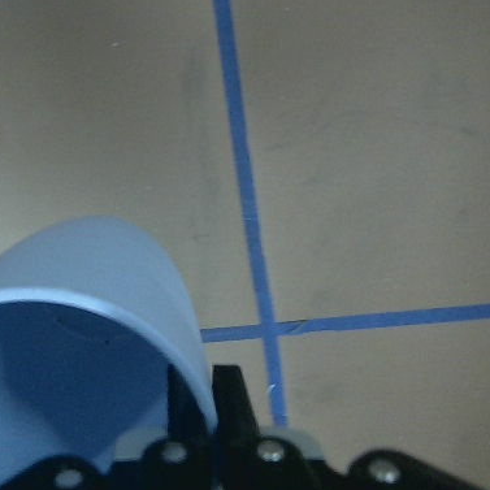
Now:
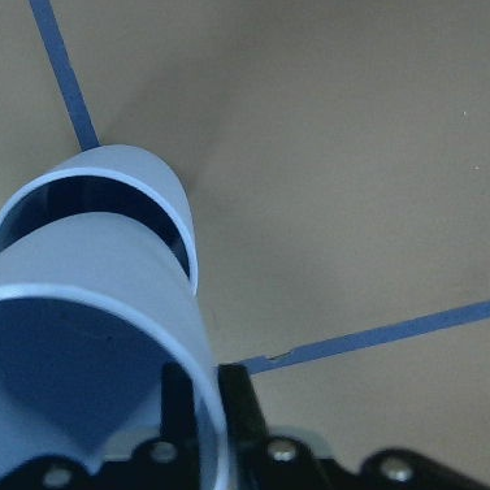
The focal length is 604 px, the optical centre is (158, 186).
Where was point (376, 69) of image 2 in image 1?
[84, 142]
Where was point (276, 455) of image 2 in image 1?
on the gripper
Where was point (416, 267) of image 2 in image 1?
hidden
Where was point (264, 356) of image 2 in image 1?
out of view
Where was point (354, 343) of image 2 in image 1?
hidden
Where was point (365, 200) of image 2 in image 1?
hidden
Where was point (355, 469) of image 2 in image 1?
on the gripper
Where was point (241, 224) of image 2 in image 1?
out of view
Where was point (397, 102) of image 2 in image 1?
[98, 169]
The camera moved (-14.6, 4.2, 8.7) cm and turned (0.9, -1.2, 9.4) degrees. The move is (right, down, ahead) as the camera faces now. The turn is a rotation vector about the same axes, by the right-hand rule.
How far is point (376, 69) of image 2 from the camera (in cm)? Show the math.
Same point in image 1: (84, 142)
Lens distortion: small
Corrected for the turn = (84, 142) rotated by (-0.9, 1.2, -9.4) degrees = (91, 163)
Parallax in x = 91 - 376 = -285 px
Pixels from centre = 91 - 158 = -67 px
Depth = (focal length * move right - pixels from centre * move ahead) / parallax = (604 * (-14.6) - (-67) * 8.7) / (-285) = (-8818.4 - (-582.9)) / (-285) = -8235.5 / (-285) = 28.9 cm
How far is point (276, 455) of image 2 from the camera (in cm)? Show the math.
Same point in image 1: it moves with the camera, so can't triangulate
Estimated depth ≈ 11.1 cm
